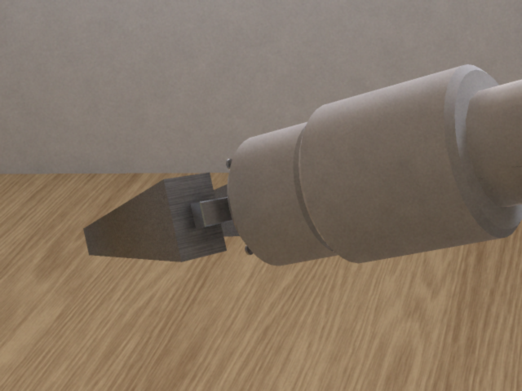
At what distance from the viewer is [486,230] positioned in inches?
16.42

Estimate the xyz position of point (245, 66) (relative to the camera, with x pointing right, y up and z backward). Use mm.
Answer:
(-38, 312, -2622)

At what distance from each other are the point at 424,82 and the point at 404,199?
1.88 inches

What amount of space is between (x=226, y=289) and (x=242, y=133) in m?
0.577

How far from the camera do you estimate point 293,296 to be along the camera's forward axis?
7.262 feet

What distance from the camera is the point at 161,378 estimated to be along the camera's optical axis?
1967mm

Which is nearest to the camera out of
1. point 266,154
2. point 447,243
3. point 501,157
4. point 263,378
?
point 501,157

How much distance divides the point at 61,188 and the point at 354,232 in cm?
230.4

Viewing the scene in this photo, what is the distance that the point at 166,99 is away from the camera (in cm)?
266.4

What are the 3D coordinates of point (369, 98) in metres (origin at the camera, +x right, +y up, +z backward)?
(0.044, 0.039, -0.441)

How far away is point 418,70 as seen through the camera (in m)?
2.618

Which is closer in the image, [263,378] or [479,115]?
[479,115]

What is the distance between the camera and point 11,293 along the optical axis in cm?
223.8

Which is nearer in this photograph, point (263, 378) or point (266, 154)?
point (266, 154)

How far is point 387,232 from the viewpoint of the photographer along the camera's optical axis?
432 mm

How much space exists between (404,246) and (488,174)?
0.160 feet

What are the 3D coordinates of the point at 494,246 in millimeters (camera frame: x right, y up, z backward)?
(514, -112, -2387)

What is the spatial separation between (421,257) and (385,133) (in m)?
1.957

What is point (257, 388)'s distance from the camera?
193.6 cm

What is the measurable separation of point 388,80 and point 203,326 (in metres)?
0.852

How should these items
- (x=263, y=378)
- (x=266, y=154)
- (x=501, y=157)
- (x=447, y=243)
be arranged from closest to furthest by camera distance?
(x=501, y=157) < (x=447, y=243) < (x=266, y=154) < (x=263, y=378)

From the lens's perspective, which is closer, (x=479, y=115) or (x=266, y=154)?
(x=479, y=115)

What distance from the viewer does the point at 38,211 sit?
8.436 ft
